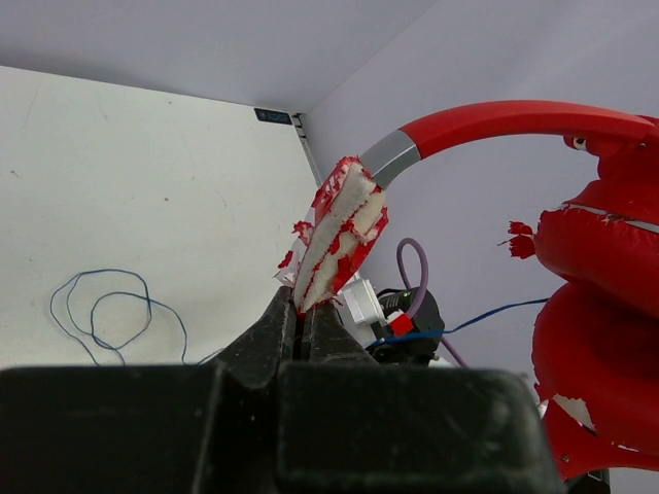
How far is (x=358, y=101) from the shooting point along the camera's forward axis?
0.938 metres

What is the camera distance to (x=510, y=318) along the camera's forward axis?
79.8 centimetres

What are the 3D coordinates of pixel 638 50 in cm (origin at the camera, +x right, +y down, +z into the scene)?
(48.7, -30.7, 61.5)

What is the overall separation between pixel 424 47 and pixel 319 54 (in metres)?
0.215

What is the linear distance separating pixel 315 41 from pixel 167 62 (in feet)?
0.921

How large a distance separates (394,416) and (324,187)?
8.8 centimetres

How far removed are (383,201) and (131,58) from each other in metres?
0.698

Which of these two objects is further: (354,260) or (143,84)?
(143,84)

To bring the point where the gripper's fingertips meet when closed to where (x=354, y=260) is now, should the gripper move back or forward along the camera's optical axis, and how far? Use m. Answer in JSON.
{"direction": "back", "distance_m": 0.030}

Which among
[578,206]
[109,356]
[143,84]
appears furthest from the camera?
[143,84]

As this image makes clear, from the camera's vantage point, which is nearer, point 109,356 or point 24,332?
point 24,332

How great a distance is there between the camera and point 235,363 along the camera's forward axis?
0.078m

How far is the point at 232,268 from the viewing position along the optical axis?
28.15 inches

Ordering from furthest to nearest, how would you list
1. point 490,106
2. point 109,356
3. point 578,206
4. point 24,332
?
point 109,356 → point 24,332 → point 578,206 → point 490,106

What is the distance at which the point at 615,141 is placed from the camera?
123 mm

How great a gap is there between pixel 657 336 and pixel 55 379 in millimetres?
185

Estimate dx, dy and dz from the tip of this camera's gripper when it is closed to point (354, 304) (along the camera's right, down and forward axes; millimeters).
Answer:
(35, 32, 218)

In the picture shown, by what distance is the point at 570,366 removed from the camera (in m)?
0.158

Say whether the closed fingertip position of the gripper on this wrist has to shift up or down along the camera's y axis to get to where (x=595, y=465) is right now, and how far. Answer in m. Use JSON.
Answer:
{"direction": "down", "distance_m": 0.075}

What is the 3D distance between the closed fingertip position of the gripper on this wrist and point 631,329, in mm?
124

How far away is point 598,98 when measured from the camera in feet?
2.147

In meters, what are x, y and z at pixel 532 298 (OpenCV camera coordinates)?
(0.402, 0.092, 0.765)

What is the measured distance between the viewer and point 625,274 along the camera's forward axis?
0.406 feet

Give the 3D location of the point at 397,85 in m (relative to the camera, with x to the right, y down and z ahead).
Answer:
(0.165, -0.357, 0.872)

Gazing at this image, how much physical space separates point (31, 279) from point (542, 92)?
84.0cm

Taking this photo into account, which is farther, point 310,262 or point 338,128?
point 338,128

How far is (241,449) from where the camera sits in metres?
0.052
